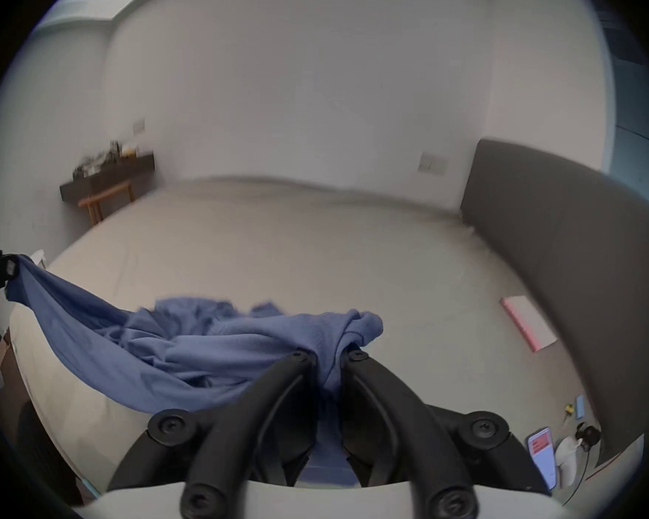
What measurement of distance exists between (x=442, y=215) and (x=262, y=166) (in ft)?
3.679

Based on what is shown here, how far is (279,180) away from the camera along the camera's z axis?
4.039 feet

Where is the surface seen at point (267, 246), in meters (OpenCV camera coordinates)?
(-0.178, -0.040, 0.641)

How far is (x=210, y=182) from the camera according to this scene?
1183 mm

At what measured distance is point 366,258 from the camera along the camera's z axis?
635mm

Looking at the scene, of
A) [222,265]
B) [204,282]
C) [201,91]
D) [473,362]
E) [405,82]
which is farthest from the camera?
[201,91]

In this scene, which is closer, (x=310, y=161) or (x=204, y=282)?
(x=204, y=282)

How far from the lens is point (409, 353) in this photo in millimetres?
372

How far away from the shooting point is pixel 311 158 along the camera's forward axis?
44.83 inches

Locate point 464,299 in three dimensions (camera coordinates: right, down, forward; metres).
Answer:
(0.400, 0.117, 0.507)

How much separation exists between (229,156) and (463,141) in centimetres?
146.5

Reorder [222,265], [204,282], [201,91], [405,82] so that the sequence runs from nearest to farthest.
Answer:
[204,282]
[222,265]
[405,82]
[201,91]

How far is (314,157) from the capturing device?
1134 mm

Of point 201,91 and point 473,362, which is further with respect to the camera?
point 201,91

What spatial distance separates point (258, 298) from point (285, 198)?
66.8cm

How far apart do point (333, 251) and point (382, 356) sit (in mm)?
364

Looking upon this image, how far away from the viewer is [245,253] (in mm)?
601

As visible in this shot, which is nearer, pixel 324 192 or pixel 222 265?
pixel 222 265

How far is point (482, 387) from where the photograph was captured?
292mm

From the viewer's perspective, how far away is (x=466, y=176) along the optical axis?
105.5cm

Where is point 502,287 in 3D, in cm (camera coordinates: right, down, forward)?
(62.5, 10.4, 55.9)

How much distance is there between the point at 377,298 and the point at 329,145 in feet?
3.130

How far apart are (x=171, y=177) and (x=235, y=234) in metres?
1.193
